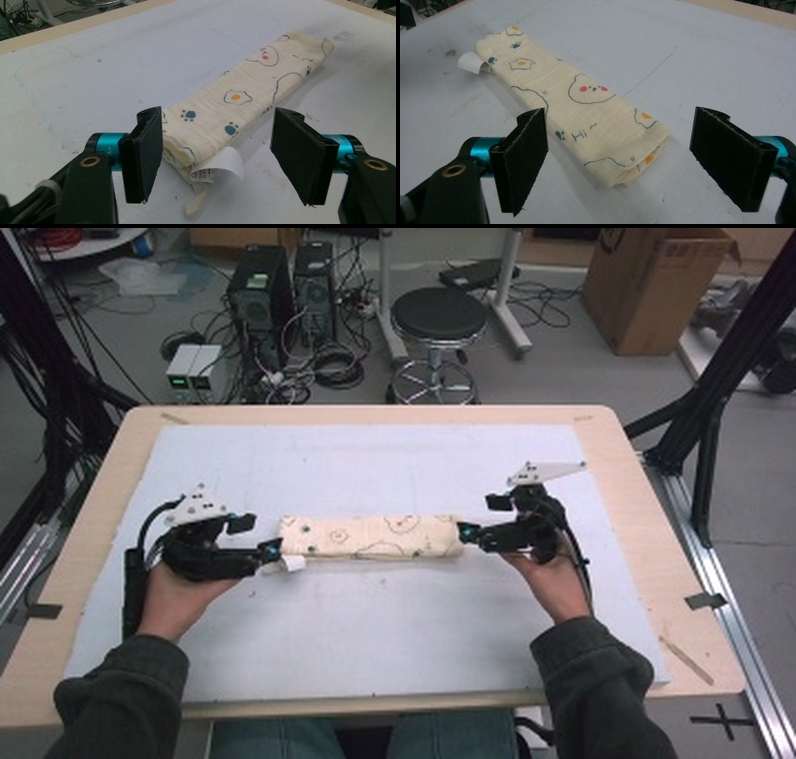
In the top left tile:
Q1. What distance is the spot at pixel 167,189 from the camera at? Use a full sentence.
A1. The estimated depth of the spot at pixel 167,189 from the camera is 176 millimetres.

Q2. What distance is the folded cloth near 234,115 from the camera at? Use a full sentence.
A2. The estimated depth of the folded cloth near 234,115 from the camera is 199 millimetres.

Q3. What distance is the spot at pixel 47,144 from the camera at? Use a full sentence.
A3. The estimated depth of the spot at pixel 47,144 from the camera is 196 millimetres.

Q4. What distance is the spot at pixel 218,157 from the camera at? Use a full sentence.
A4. The estimated depth of the spot at pixel 218,157 from the camera is 168 millimetres.

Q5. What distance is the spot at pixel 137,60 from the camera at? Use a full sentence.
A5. The estimated depth of the spot at pixel 137,60 from the camera is 288 millimetres.

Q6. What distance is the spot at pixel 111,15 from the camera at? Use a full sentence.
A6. The estimated depth of the spot at pixel 111,15 from the camera is 375 millimetres.

